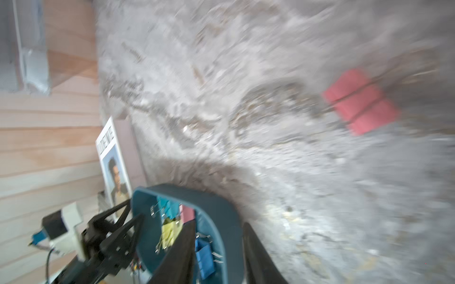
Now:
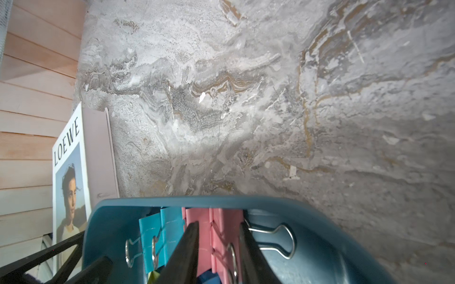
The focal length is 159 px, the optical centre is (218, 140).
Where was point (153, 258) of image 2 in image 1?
[164, 214]
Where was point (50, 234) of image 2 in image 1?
[102, 193]
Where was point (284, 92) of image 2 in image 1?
[222, 139]
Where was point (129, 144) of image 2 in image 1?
[146, 146]
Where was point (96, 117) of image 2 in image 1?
[122, 126]
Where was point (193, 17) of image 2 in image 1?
[177, 70]
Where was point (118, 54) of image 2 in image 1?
[129, 75]
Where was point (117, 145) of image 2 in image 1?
[139, 145]
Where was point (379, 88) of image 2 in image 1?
[256, 149]
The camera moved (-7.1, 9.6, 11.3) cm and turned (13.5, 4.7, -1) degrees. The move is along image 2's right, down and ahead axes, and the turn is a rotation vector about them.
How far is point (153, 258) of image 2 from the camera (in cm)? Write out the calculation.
In image 1: (164, 214)
Lens distortion: small, but non-square pixels can throw off triangulation
Depth by eye ≈ 16.3 cm
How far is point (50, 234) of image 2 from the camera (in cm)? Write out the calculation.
In image 1: (102, 193)
Lens distortion: small, but non-square pixels can throw off triangulation
Depth by eye ≈ 47.7 cm
